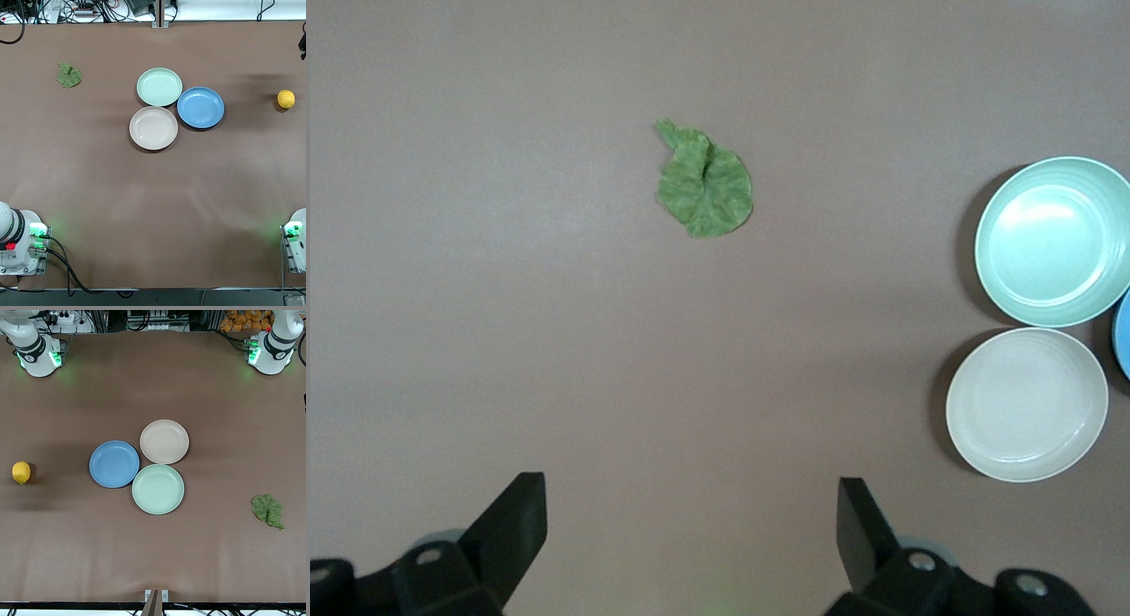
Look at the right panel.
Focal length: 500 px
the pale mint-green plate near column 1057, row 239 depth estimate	59.2 centimetres
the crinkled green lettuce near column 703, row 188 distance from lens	58.8 centimetres
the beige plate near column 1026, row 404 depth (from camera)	62.3 centimetres
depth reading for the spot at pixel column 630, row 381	63.3 centimetres
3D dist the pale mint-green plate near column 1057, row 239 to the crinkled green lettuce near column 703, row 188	42.9 centimetres
